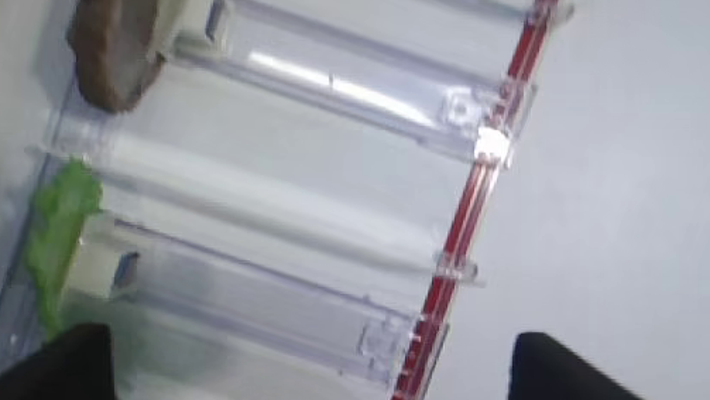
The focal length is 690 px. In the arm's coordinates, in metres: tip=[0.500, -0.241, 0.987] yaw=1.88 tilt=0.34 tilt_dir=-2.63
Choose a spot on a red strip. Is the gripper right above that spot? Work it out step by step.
Red strip: at (482, 178)
Spot straight below the gripper: (346, 259)
Offset right in the image ≈ 0.060 m
Offset up in the image ≈ 0.036 m
Image right, in the arm's axes = (cos(yaw), sin(yaw)) = (cos(1.88), sin(1.88)) = (-0.304, 0.953)
Image up, in the arm's axes = (-sin(yaw), cos(yaw)) = (-0.953, -0.304)
Move = offset right × image right + offset up × image up = 0.060 × (-0.304, 0.953) + 0.036 × (-0.953, -0.304) = (-0.053, 0.046) m
Target = tip + move = (0.500, -0.241) + (-0.053, 0.046) = (0.447, -0.195) m
Length of the move = √((-0.053)² + 0.046²) = 0.070 m
Lined up (within 0.02 m)? 0.070 ≥ 0.02, so no
